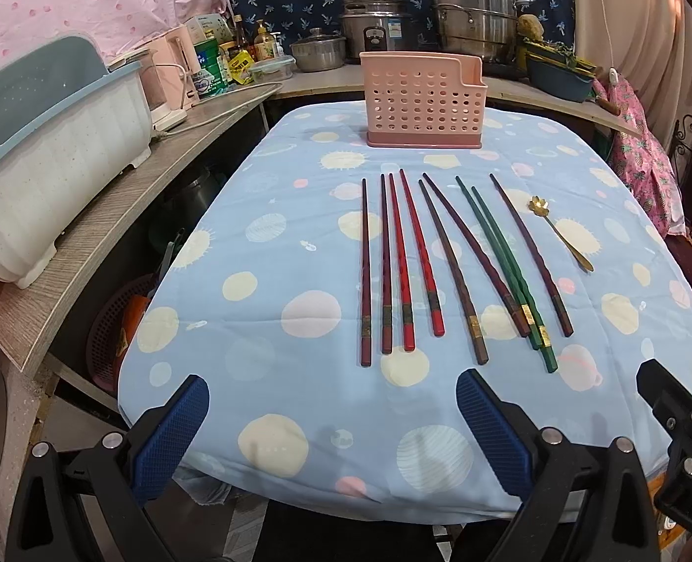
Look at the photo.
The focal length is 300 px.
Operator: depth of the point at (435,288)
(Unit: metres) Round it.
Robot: 0.25
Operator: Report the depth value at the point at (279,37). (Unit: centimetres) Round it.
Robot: 100
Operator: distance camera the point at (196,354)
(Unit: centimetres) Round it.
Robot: 23
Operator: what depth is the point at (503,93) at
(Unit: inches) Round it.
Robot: 22
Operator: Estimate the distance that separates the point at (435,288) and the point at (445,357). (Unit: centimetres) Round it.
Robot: 6
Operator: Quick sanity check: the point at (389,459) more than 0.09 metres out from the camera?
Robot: Yes
